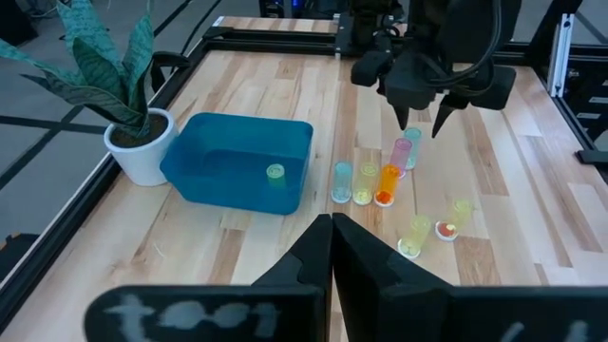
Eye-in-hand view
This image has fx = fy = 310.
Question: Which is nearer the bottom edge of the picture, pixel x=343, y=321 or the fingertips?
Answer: Pixel x=343, y=321.

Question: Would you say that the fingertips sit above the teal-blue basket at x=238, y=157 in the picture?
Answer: No.

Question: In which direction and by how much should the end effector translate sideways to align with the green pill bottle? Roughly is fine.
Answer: Left 5 centimetres.

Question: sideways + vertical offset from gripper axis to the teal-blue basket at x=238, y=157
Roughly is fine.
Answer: Left 12 centimetres, down 9 centimetres.

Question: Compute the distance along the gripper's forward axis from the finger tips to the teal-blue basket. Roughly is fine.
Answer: 37 centimetres.

